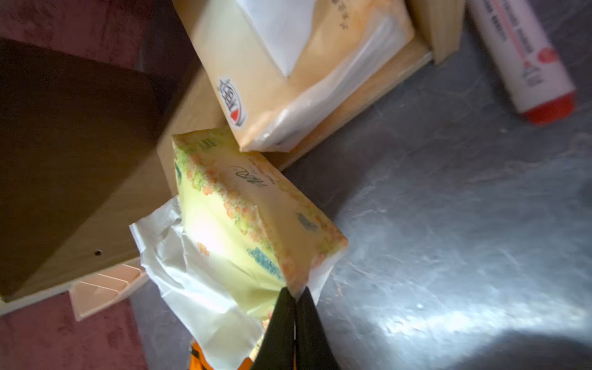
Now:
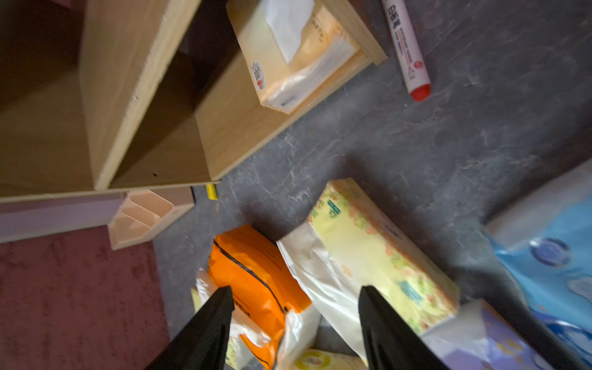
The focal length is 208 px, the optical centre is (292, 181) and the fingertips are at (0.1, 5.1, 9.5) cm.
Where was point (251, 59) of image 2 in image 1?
[216, 74]
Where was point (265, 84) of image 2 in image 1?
[246, 118]
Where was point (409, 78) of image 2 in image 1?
[526, 82]
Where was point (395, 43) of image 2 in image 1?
[481, 19]
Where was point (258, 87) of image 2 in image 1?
[233, 122]
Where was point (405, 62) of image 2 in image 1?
[513, 53]
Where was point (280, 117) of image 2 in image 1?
[276, 156]
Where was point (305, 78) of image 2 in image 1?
[319, 101]
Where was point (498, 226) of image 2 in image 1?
out of view
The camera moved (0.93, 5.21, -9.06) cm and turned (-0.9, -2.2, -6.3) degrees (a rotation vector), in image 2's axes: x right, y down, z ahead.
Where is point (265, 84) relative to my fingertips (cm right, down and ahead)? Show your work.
In image 1: (246, 118)
Lens distortion: small, but non-square pixels can throw off triangulation
Estimated depth ≈ 19.9 cm
Right of the camera ≈ -2.5 cm
Down from the camera ≈ -8.6 cm
Offset = (right, down, depth) − fingertips = (-2.5, -8.6, 19.9) − (0.1, 5.1, 9.5) = (-2.6, -13.7, 10.4) cm
Is that point where the fingertips would close? no
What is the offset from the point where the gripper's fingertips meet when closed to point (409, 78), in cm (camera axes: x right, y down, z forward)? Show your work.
In image 1: (526, 82)
Lens distortion: small
Without the rotation = (526, 82) rotated by (0.9, 2.2, 6.3) degrees = (557, 101)
Shift in x = 557 − 409 = 148 px
Pixels from centre = 557 − 292 = 265 px
Depth = (focal length × move right − pixels from centre × move ahead) / shift = (208 × 0.93 − 265 × (-9.06)) / 148 = (193.44 − (-2400.9)) / 148 = 2594.34 / 148 = 17.5 cm
Right of the camera ≈ 9.9 cm
Down from the camera ≈ -8.1 cm
Offset = (right, down, depth) − fingertips = (9.9, -8.1, 17.5) − (0.1, 5.1, 9.5) = (9.8, -13.2, 8.0) cm
Is that point where the fingertips would close? no
